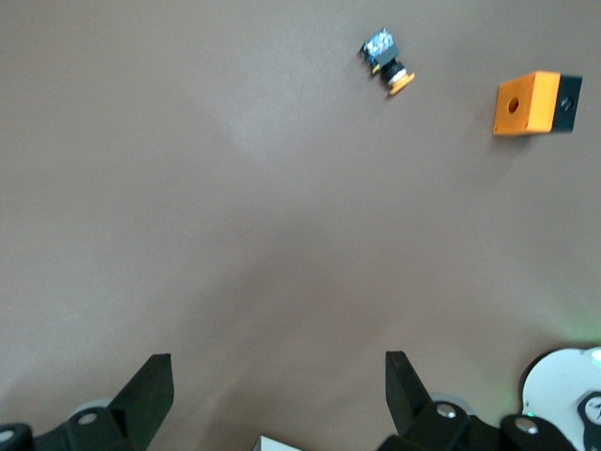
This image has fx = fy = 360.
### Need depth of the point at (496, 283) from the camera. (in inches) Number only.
23.0

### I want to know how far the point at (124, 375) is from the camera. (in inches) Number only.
21.6

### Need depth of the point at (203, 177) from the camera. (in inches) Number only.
20.0

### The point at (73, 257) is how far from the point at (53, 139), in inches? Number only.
6.4

